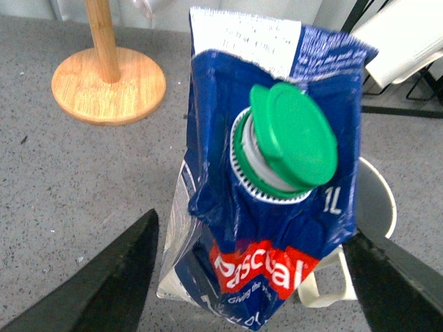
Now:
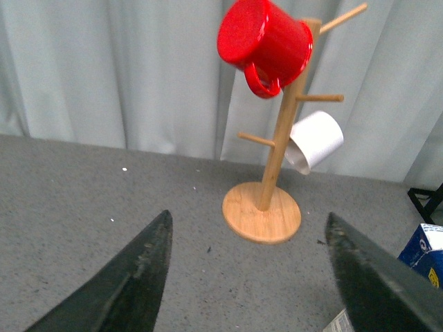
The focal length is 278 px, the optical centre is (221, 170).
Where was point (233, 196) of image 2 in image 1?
[69, 67]
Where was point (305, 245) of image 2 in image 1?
[167, 123]
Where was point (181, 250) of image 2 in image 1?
out of view
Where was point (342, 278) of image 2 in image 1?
on the gripper
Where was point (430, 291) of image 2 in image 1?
on the gripper
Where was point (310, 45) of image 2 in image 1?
out of view
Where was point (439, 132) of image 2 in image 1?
out of view
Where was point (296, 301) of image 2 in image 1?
[142, 190]
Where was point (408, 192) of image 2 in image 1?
hidden
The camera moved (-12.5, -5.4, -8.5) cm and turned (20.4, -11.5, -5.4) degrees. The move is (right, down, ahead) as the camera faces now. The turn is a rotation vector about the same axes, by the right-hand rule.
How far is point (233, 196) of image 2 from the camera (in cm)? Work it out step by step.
Same point in image 1: (69, 67)
Lens distortion: small
With the camera's turn undone = (69, 67) rotated by (-20.4, 11.5, 5.4) degrees = (147, 165)
Parallax in x = 147 - 233 = -86 px
Pixels from centre = 147 - 221 = -74 px
Depth = (focal length * move right - pixels from centre * move ahead) / parallax = (278 * (-12.5) - (-74) * (-8.5)) / (-86) = (-3475 - 629) / (-86) = -4104 / (-86) = 47.7 cm
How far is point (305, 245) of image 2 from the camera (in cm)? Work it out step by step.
Same point in image 1: (167, 123)
Lens distortion: small
With the camera's turn undone = (167, 123) rotated by (-20.4, 11.5, 5.4) degrees = (224, 221)
Parallax in x = 224 - 305 = -81 px
Pixels from centre = 224 - 221 = 3 px
Depth = (focal length * move right - pixels from centre * move ahead) / parallax = (278 * (-12.5) - 3 * (-8.5)) / (-81) = (-3475 - (-25.5)) / (-81) = -3449.5 / (-81) = 42.6 cm
